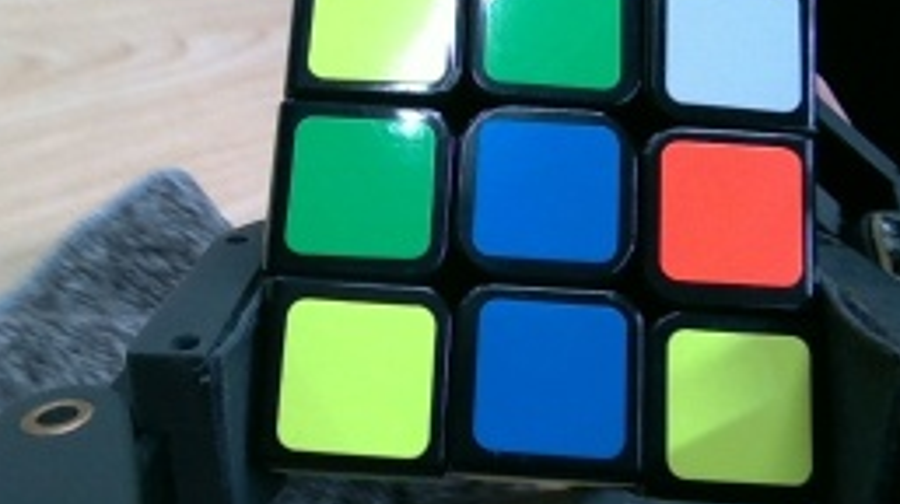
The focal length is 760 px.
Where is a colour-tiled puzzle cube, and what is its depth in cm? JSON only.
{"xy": [541, 215], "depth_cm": 8.7}
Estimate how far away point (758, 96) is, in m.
0.089
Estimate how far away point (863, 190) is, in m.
0.171
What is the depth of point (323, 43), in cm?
9.0
